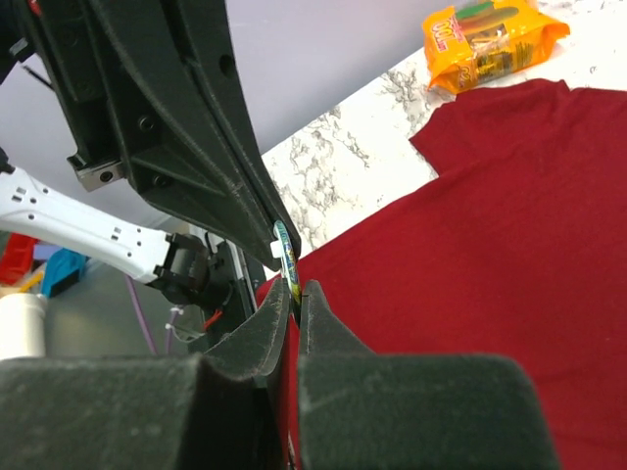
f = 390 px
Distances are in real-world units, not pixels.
Input: What distance is there between point [185, 26] and point [215, 178]? Round it.
Output: 6cm
Input: Could you estimate how far point [363, 310] is from the camera? Round it.
Output: 50cm
Input: what's the real distance point [521, 358] to point [224, 349]
Round it.
Output: 40cm
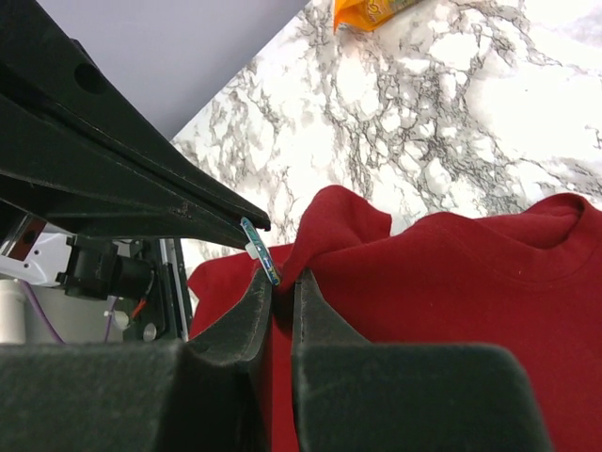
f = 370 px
Input: What distance is there between point [170, 250] and point [415, 274]? Round it.
Output: 50cm
Input: Could you estimate how far point [170, 250] is from the camera? Round it.
Output: 59cm
Input: what's the real distance point [45, 79] to point [226, 255]
Round it.
Output: 42cm
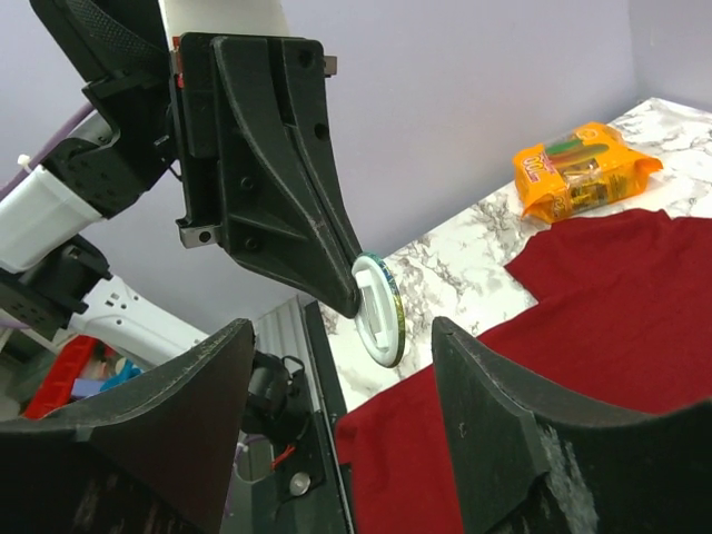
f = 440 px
Input: What distance is there between point [300, 243] and point [681, 184]? Round it.
Output: 64cm
Input: Could you estimate how far point [681, 184] is from the camera? Round it.
Output: 61cm
Input: what's the real distance point [161, 381] to point [217, 388]
Round it.
Output: 2cm
